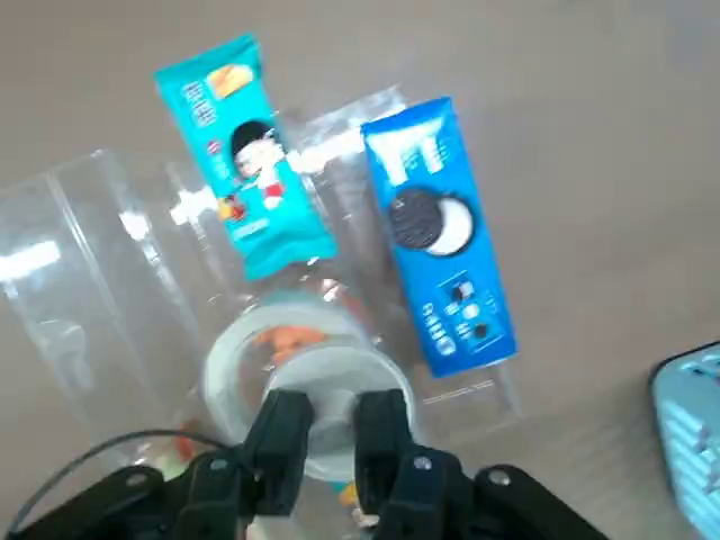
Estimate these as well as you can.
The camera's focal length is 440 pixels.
how far apart the lid at (340, 372) and the jar at (227, 362)
Use m. approx. 0.067 m
Give me the range from the camera to point (522, 300). Use m. approx. 0.375 m
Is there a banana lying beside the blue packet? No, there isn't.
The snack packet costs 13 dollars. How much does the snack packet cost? The snack packet costs 13 dollars.
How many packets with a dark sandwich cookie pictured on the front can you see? Just one.
If I'm looking through this camera, how far away is the jar at (227, 362) in m? approx. 0.197 m
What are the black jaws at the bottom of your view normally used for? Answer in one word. Gripping
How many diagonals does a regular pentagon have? A regular pentagon has five diagonals.
